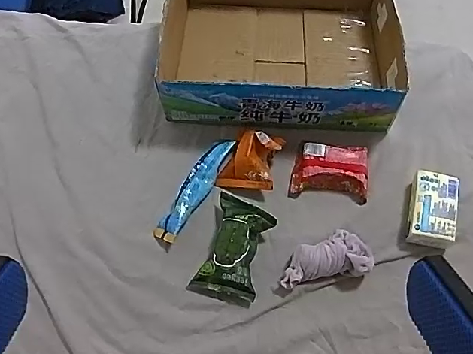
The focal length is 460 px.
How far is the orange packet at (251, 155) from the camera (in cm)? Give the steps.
Real span ≈ 8.4 cm
Edges: (242, 190), (258, 131)
Span in the image = √((258 - 242)² + (190 - 131)²) = 61 px
Depth = focal length · real span / span in the image = 460 · 8.4 / 61 = 63.3 cm
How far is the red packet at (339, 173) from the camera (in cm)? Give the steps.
Real span ≈ 10.7 cm
Edges: (292, 169), (369, 176)
Span in the image = √((369 - 292)² + (176 - 169)²) = 77 px
Depth = focal length · real span / span in the image = 460 · 10.7 / 77 = 63.9 cm
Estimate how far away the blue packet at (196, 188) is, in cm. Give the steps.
Real span ≈ 16.3 cm
Edges: (164, 240), (227, 139)
Span in the image = √((227 - 164)² + (240 - 139)²) = 119 px
Depth = focal length · real span / span in the image = 460 · 16.3 / 119 = 63.0 cm
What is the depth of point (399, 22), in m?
0.627
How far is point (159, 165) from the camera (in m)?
0.647
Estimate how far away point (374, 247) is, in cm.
57.1
